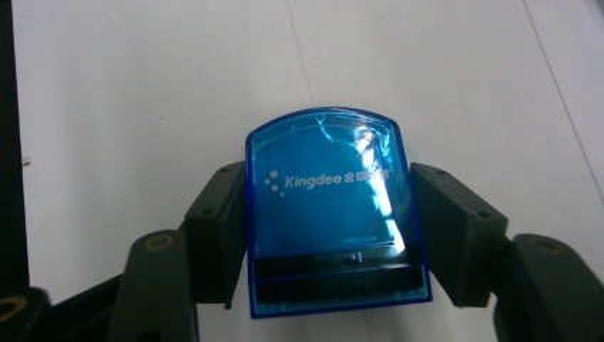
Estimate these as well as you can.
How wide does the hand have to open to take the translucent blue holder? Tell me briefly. Close to 0.043 metres.
